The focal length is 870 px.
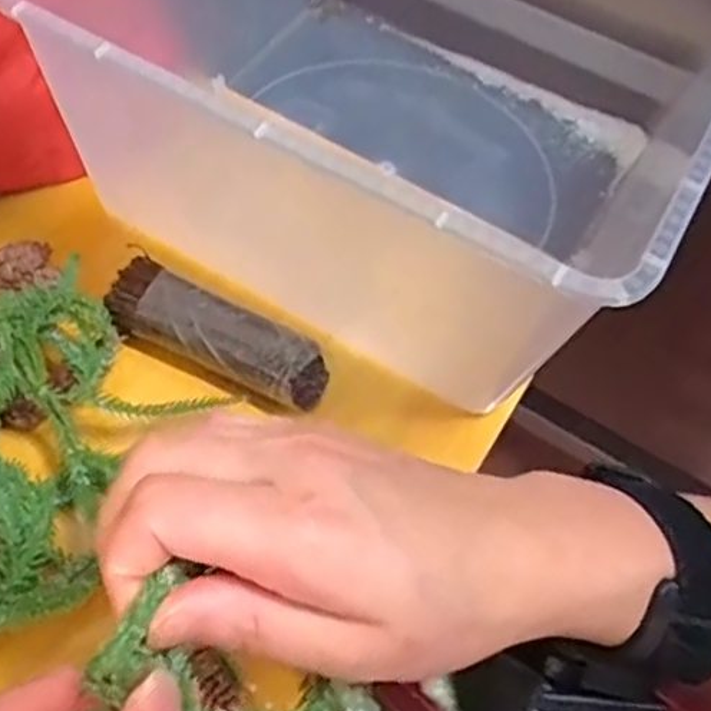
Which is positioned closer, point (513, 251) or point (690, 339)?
point (513, 251)

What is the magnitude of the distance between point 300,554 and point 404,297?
0.225 meters

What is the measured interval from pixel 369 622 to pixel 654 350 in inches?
34.09

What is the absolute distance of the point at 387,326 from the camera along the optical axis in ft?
1.431

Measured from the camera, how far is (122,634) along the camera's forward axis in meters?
0.213

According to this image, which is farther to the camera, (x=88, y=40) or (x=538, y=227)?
(x=538, y=227)

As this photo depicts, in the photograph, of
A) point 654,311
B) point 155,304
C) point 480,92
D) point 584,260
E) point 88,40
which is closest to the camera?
point 88,40

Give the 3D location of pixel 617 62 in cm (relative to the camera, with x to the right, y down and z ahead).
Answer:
(16.2, -18.2, 54.2)

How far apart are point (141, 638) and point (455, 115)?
417 millimetres

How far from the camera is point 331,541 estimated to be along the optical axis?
214mm

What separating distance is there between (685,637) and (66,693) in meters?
0.172

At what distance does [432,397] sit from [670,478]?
20.67 inches

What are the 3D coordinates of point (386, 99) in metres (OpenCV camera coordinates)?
(0.019, -0.162, 0.545)

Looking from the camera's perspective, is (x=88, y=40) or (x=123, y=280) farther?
(x=123, y=280)

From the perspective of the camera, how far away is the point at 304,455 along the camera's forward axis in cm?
23.2

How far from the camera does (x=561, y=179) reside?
52.4 cm

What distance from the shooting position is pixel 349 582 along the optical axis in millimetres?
215

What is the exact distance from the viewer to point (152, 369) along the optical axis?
427 millimetres

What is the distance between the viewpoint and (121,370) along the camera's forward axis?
0.428 m

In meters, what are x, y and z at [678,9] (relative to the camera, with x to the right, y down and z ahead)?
(0.191, -0.205, 0.519)

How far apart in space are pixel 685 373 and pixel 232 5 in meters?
0.728

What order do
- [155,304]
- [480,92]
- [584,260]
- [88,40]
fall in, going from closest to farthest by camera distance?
[88,40] → [155,304] → [584,260] → [480,92]

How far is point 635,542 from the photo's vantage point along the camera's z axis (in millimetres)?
263
